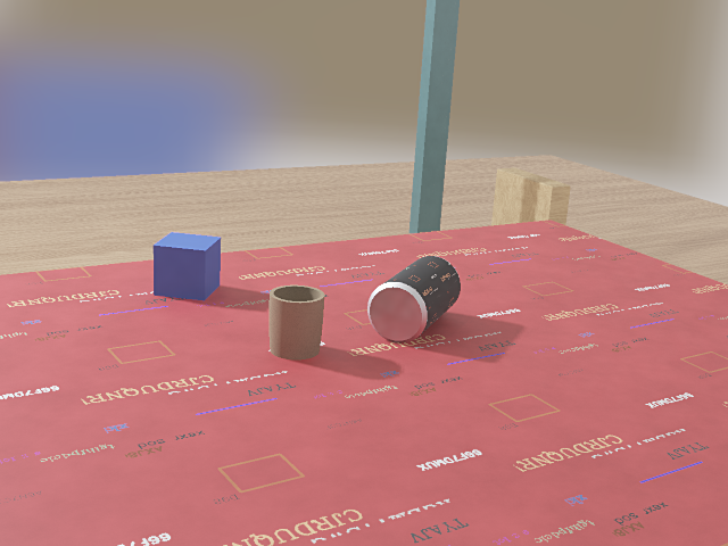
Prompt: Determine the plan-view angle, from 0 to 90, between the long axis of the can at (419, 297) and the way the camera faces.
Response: 22 degrees

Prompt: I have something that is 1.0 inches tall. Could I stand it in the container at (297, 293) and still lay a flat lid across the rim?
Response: yep

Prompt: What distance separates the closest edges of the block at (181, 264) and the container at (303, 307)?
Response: 5.7 inches

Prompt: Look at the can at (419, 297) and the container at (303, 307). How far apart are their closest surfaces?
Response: 2.3 inches

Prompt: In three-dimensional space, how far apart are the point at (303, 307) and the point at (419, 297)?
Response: 4.9 inches

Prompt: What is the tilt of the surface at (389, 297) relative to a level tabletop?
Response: 90 degrees

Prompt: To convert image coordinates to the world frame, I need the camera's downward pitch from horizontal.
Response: 17 degrees

